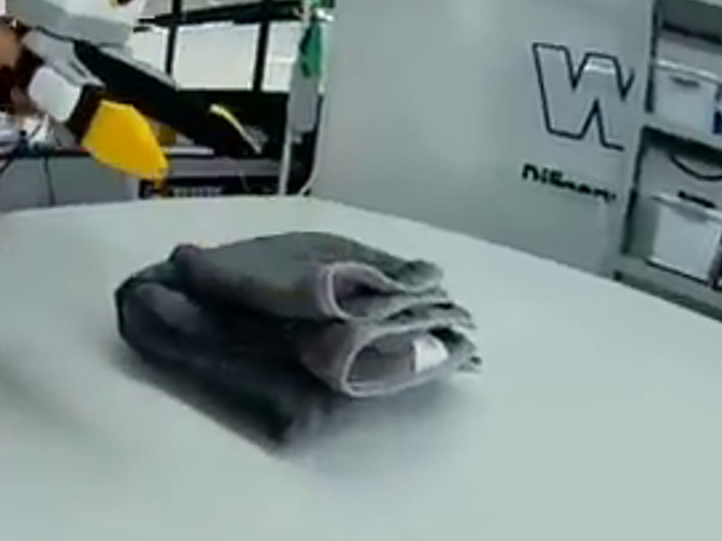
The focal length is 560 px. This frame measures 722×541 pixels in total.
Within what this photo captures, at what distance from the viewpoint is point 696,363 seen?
0.577 metres

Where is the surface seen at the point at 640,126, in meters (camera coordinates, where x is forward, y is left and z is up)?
(1.989, -1.118, 0.600)

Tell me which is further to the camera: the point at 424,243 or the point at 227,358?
the point at 424,243

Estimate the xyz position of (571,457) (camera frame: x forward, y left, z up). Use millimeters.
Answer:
(311, -131, -107)

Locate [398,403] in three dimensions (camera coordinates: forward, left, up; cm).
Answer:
(34.3, -2.4, -8.2)

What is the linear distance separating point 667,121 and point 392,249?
1.644 m

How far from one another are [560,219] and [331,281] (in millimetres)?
2420

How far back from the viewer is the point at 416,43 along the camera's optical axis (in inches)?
108.63

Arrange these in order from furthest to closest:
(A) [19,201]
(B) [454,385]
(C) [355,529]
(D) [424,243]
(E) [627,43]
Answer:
(E) [627,43] → (A) [19,201] → (D) [424,243] → (B) [454,385] → (C) [355,529]

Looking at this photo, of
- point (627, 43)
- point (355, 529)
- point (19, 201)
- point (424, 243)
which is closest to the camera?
point (355, 529)

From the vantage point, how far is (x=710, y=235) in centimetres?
182.3

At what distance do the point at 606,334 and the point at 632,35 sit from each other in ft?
7.455

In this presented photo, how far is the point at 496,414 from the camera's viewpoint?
1.153 feet

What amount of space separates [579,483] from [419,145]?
104.12 inches

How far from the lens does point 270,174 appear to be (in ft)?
9.630

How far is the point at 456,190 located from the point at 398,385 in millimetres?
2517

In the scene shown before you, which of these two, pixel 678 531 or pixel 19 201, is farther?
pixel 19 201

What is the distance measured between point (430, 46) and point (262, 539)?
286.6 centimetres

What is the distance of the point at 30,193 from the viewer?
1839mm

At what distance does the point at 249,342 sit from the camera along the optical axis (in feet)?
0.984

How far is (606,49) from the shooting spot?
7.635 ft

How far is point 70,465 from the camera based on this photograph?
8.50 inches

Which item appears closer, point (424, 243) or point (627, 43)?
point (424, 243)
